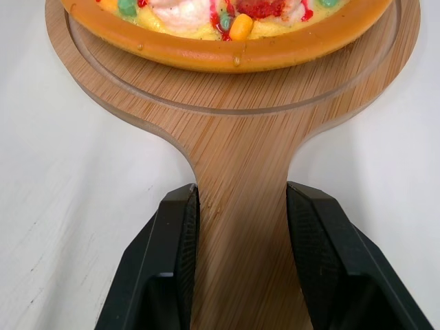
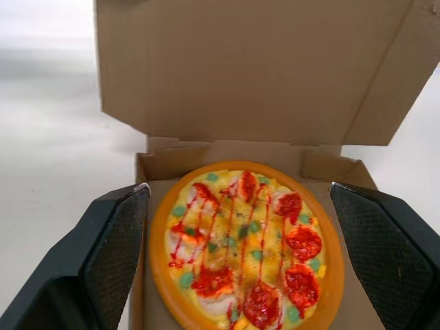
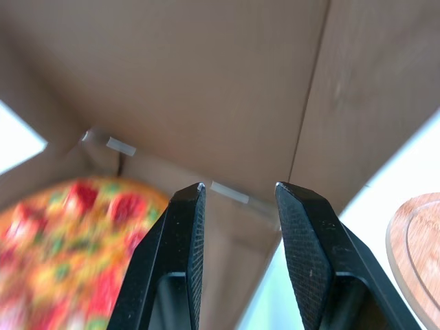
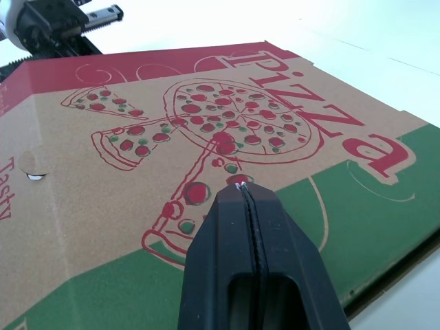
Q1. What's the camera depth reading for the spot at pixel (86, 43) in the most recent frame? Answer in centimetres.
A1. Around 24.1 cm.

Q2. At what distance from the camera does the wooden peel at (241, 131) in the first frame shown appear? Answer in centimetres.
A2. Around 10.6 cm.

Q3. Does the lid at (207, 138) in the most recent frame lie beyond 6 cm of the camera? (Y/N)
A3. Y.

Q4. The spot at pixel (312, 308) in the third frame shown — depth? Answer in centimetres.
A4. Around 6.7 cm.

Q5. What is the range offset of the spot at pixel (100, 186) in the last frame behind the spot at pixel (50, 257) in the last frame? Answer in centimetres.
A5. Around 2.4 cm.

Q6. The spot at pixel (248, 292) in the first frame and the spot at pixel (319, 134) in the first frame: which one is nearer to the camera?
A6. The spot at pixel (248, 292) in the first frame.

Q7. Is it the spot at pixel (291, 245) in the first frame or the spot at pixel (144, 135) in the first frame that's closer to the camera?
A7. The spot at pixel (291, 245) in the first frame.

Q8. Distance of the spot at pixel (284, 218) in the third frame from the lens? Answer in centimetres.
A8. Around 9.2 cm.

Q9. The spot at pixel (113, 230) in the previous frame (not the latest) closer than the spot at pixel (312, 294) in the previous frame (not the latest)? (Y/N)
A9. N.

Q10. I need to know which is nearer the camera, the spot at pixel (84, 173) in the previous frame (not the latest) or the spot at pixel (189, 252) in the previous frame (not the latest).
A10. The spot at pixel (189, 252) in the previous frame (not the latest).

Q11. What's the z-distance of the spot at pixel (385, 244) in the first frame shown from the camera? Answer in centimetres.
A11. Around 10.3 cm.

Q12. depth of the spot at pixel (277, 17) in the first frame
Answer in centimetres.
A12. Around 10.9 cm.

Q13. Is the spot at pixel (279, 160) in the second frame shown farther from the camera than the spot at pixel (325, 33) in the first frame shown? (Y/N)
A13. Y.

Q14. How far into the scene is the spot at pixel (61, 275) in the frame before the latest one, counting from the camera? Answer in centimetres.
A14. Around 19.5 cm.

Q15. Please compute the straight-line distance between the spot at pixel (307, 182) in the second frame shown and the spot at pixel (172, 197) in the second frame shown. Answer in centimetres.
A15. Around 15.5 cm.

